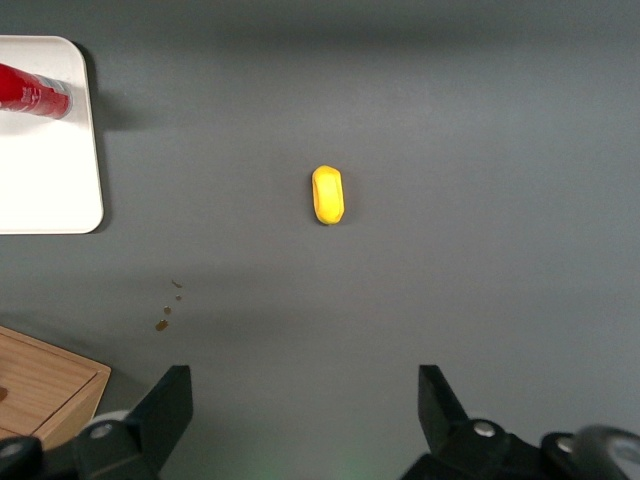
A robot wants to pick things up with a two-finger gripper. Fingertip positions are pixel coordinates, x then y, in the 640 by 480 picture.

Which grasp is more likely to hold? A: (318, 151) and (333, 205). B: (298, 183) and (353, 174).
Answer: B

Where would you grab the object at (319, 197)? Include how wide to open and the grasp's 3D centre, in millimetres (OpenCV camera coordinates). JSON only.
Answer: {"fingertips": [[306, 196], [348, 193]], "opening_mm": 60, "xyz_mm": [4, -66, 559]}

